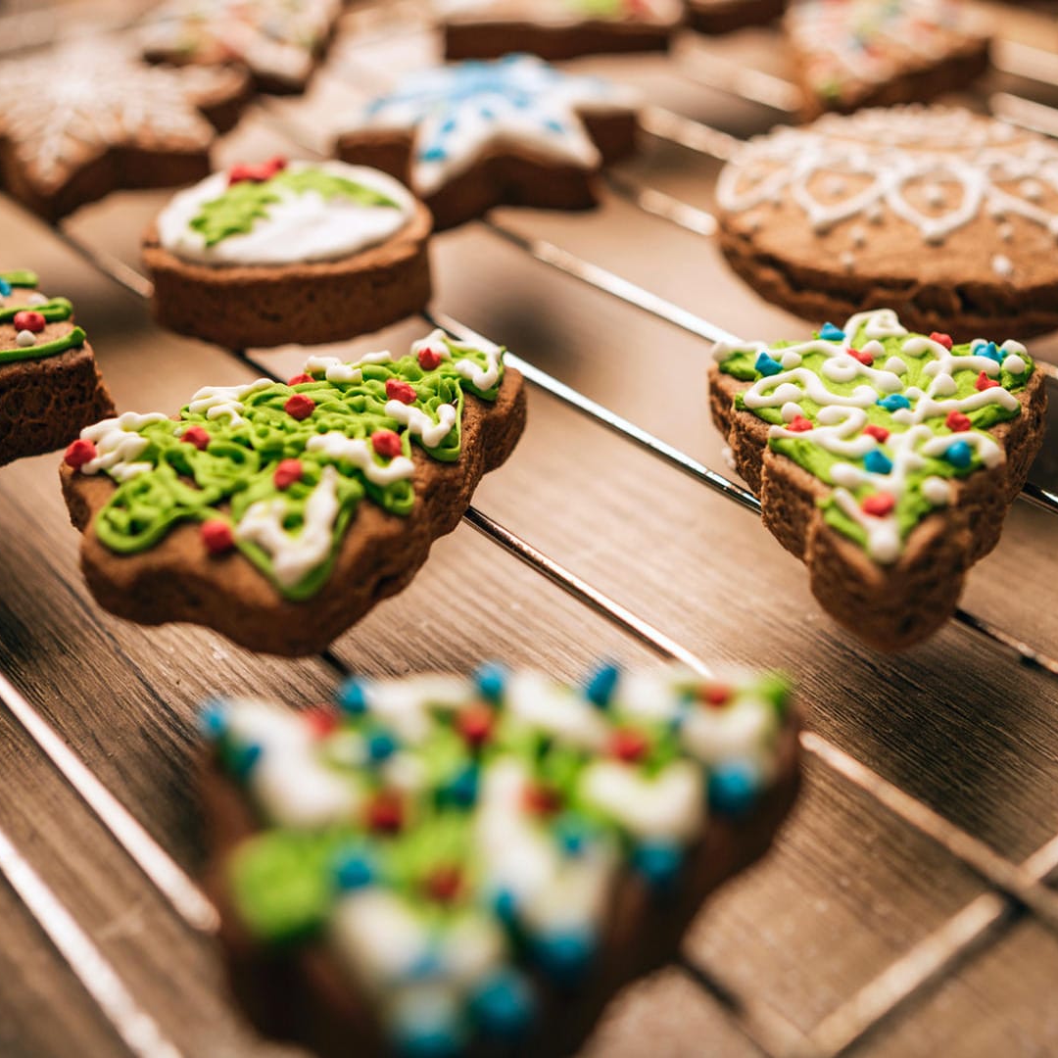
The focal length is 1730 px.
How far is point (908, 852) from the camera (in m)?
0.229
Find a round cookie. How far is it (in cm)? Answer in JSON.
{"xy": [927, 220], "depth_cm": 29.7}
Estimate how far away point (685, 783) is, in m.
0.189
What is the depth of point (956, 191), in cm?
30.4
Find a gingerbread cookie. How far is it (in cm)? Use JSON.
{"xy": [291, 490], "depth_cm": 23.1}
